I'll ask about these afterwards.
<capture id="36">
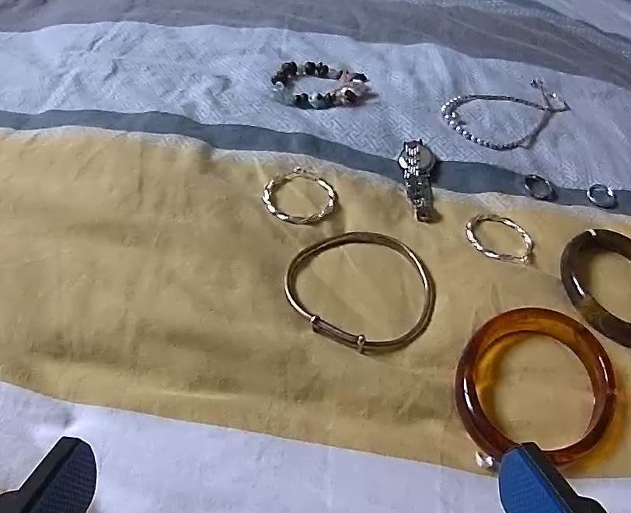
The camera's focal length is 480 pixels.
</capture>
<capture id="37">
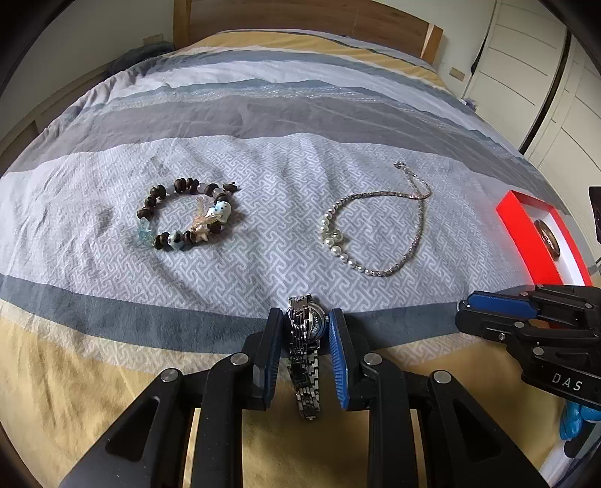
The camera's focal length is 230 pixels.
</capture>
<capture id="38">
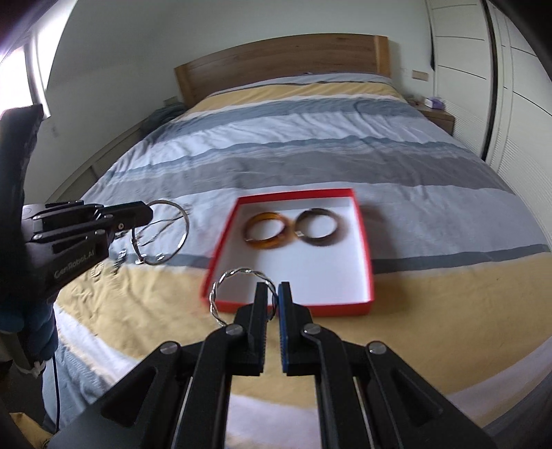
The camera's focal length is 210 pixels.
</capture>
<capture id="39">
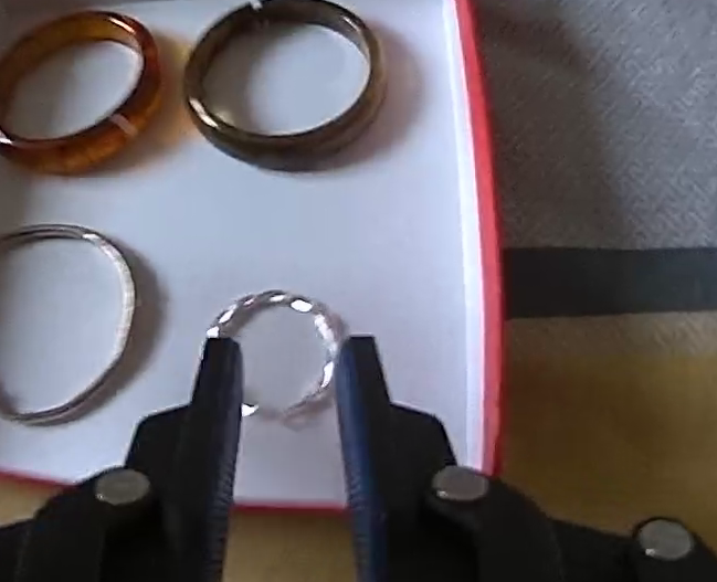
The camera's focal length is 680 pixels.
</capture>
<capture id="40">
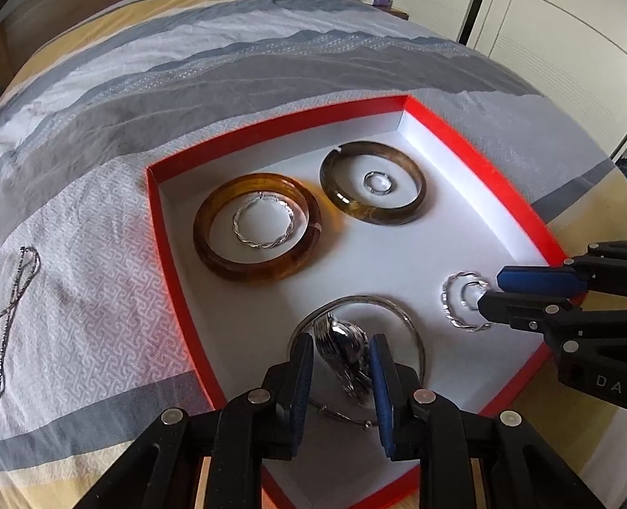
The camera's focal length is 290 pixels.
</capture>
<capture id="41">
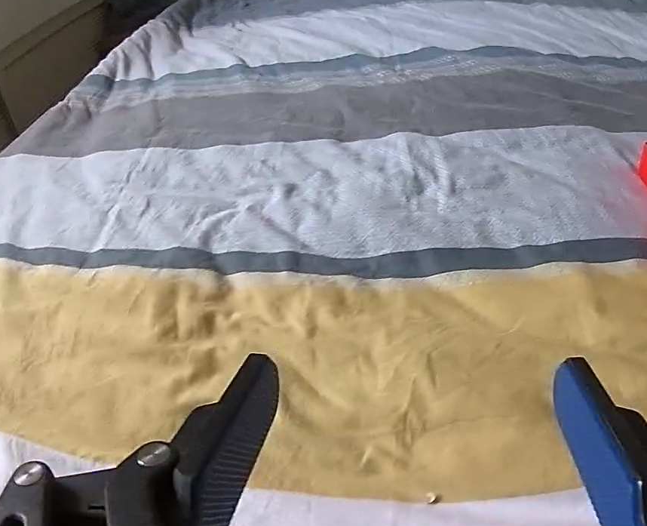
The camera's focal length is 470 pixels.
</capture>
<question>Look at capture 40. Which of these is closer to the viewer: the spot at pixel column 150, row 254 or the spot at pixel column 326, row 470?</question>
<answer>the spot at pixel column 326, row 470</answer>
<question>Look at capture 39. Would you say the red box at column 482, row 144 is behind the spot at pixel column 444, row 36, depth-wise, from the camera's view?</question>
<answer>no</answer>
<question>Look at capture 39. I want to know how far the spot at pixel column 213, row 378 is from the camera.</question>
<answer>4.2 inches</answer>
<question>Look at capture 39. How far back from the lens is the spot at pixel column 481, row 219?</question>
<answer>7.2 inches</answer>
